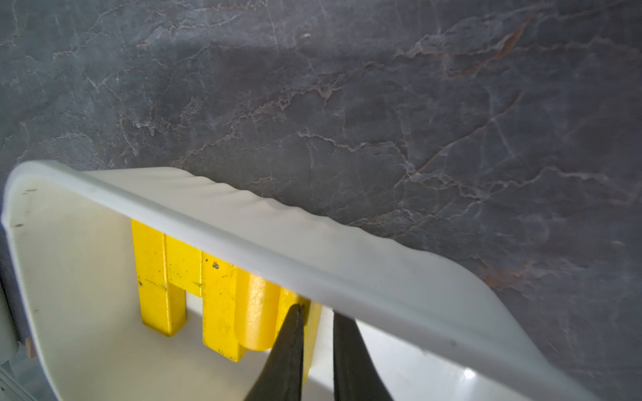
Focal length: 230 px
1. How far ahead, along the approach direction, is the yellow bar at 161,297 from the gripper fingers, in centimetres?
4.8 centimetres.
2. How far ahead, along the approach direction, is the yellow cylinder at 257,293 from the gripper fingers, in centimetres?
1.4 centimetres.
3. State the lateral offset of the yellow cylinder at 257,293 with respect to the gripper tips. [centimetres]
Left by 2.9 centimetres.
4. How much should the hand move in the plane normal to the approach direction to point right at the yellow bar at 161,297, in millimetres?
Left by 109 millimetres; down by 44 millimetres.
